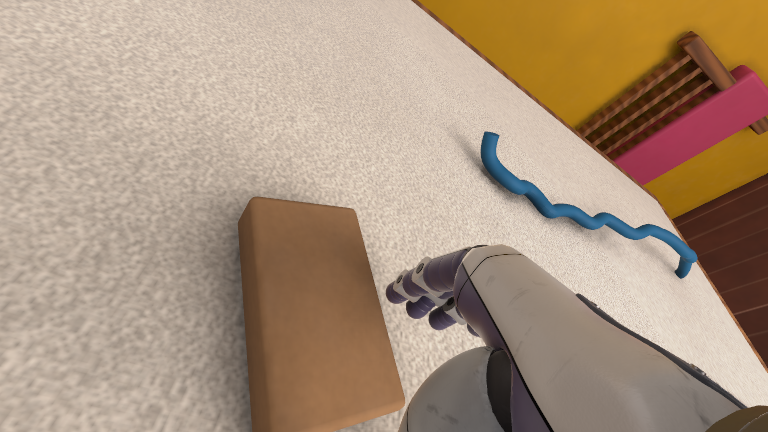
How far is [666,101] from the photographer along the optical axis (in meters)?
1.63

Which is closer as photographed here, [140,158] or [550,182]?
[140,158]

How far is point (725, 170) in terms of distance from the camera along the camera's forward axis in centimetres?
191.0

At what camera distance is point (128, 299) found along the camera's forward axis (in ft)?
0.59

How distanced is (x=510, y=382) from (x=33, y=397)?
0.19m

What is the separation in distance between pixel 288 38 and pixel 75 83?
9.28 inches

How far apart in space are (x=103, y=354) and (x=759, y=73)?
93.31 inches

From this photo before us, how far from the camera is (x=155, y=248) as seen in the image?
0.20 metres

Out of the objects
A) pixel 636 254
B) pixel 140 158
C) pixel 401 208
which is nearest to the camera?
pixel 140 158

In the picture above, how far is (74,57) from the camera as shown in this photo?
238mm

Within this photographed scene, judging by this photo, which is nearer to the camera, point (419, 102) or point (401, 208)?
point (401, 208)

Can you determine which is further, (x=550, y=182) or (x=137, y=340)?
(x=550, y=182)

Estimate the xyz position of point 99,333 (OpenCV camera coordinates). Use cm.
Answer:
(-13.8, 5.7, 16.6)

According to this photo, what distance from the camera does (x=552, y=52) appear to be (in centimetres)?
154.8

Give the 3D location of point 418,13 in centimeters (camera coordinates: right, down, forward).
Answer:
(7.7, -45.4, 77.2)

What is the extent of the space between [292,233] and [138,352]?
0.10 m

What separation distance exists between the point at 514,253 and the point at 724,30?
6.683 ft

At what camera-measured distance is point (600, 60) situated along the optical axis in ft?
5.10

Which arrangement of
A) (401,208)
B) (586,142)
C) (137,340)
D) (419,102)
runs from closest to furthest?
(137,340)
(401,208)
(419,102)
(586,142)

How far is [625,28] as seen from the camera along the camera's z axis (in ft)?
4.76

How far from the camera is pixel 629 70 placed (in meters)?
1.57

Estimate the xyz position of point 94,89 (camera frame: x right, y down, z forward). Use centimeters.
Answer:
(-19.7, -8.6, 23.4)

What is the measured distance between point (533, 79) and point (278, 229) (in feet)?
5.76
